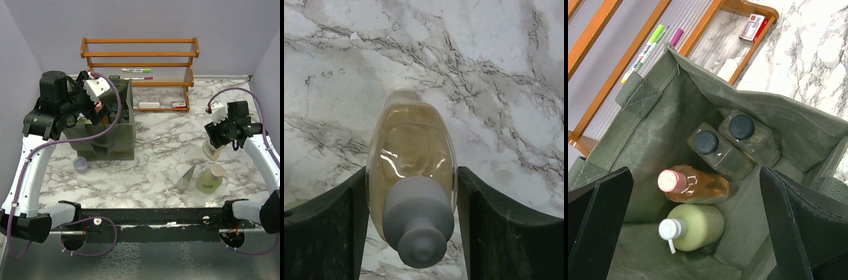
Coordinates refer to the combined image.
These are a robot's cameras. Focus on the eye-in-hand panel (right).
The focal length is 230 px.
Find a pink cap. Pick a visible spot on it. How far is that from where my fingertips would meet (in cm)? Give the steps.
Where the fingertips would meet: at (695, 171), depth ≈ 14.9 cm
Pink cap: at (672, 181), depth ≈ 31.1 cm
Ahead = object depth - fingertip depth = 31.1 - 14.9 = 16.2 cm
Right of the fingertips ≈ -4.0 cm
Down from the fingertips ≈ 3.3 cm
Distance = √(ahead² + right² + down²) = √(16.2² + (-4.0)² + 3.3²) = 17.0 cm
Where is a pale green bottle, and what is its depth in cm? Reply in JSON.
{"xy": [699, 226], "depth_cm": 37.0}
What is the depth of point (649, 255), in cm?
31.4
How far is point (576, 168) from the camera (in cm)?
24.5
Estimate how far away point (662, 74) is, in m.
0.26
